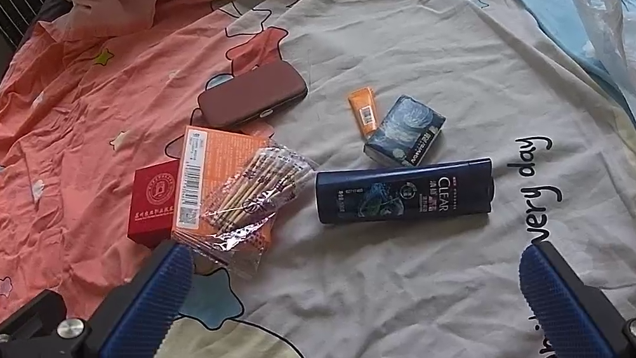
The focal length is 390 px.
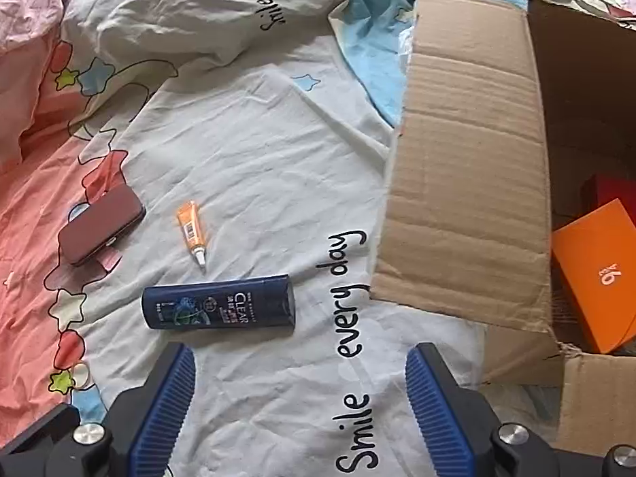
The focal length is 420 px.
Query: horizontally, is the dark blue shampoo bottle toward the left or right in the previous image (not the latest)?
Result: right
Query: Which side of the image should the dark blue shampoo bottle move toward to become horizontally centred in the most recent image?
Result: right
